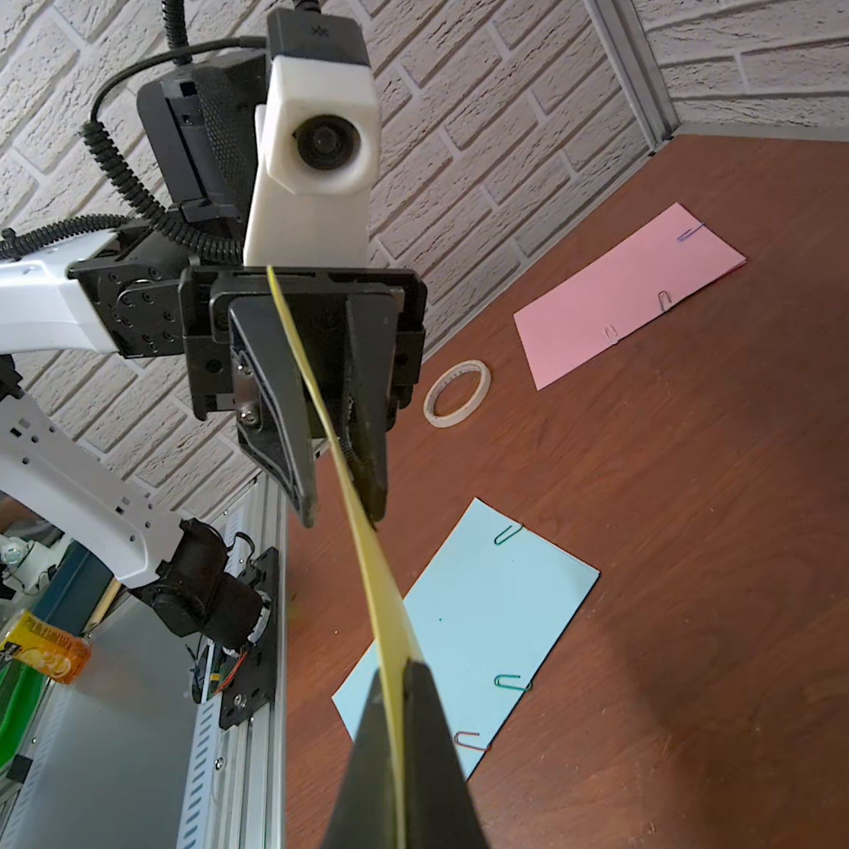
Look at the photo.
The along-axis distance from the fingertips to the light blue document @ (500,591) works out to 23.6 cm.
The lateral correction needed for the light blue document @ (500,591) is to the right.
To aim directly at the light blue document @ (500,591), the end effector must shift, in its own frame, down.
